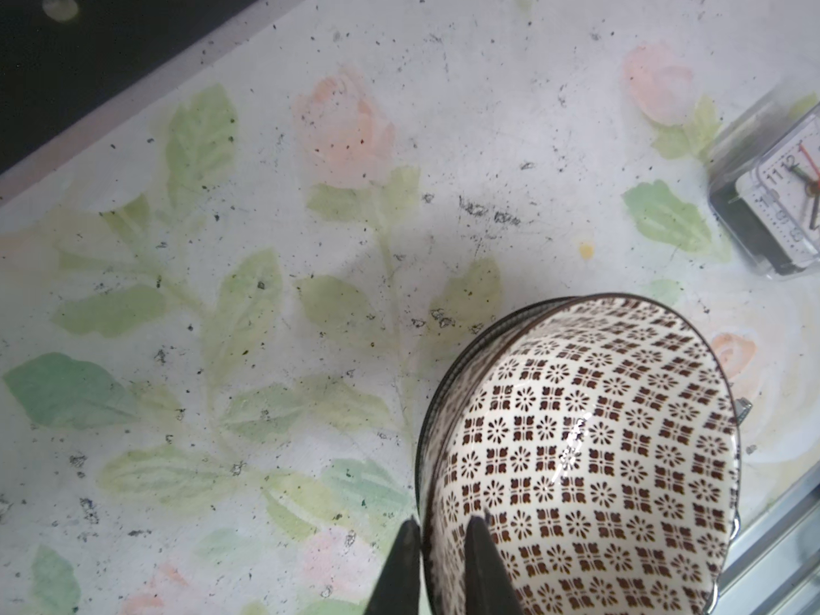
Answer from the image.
1. Which way, and how far, should the hand shift sideways to be centered on the bowl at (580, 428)? Answer in millimeters. Positive means right.
55
2. Along the approach axis, how far is the bowl ahead of the jaws? Answer in millimeters.
56
3. To have my jaws aim straight at the small clock, which way in my camera view: up or down?
up
4. Where does the small clock sit, left or right, with respect to the gripper?
right
